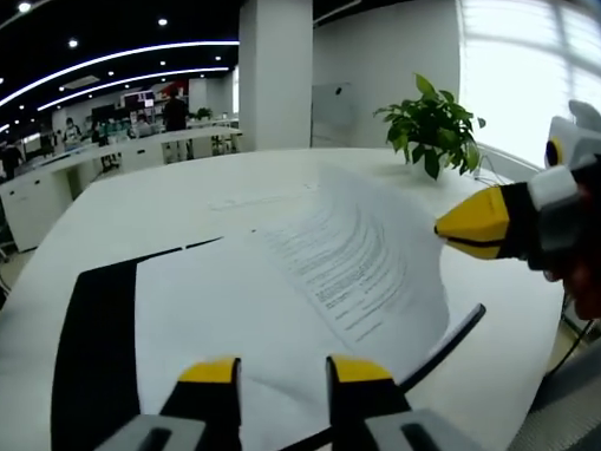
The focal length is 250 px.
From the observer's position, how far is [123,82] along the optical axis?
4.357 meters

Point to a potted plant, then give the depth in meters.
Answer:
(431,132), 0.697 meters

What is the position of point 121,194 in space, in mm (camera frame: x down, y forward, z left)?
(-104, 594, 526)

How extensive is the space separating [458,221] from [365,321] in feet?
0.465

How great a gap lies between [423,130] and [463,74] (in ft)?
6.215

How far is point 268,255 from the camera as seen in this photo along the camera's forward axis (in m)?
0.325

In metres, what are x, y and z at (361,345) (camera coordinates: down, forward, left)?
(0.106, 0.199, -0.057)

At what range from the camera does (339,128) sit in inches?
127.64

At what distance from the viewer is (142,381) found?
149 millimetres

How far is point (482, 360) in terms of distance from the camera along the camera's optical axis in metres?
0.178

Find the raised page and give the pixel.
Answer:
(364, 255)

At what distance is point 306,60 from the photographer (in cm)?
254.2

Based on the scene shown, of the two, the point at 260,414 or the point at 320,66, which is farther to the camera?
the point at 320,66

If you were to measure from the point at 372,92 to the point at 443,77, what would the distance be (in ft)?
3.164

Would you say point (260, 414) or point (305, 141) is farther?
point (305, 141)

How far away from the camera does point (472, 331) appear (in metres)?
0.215

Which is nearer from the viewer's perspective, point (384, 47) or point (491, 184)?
point (491, 184)

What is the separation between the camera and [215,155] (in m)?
4.586

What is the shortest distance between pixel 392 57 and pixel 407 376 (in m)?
3.143
